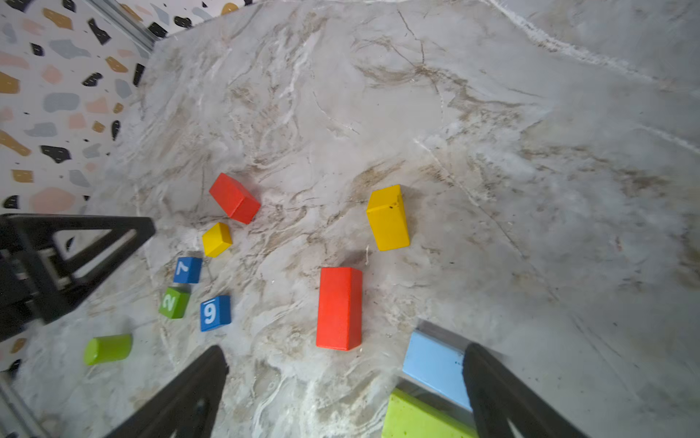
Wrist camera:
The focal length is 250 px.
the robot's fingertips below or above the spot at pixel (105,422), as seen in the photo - above
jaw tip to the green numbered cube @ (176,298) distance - 0.30 m
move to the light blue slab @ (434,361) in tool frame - right 0.07 m, down 0.08 m, forward 0.05 m
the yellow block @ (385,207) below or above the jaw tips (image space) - above
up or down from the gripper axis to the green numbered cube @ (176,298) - down
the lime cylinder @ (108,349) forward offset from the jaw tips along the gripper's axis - 0.15 m
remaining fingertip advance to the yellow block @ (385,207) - 0.13 m
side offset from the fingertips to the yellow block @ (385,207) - right 0.04 m
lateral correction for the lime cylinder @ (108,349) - left
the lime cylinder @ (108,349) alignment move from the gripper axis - left 0.30 m, down 0.19 m
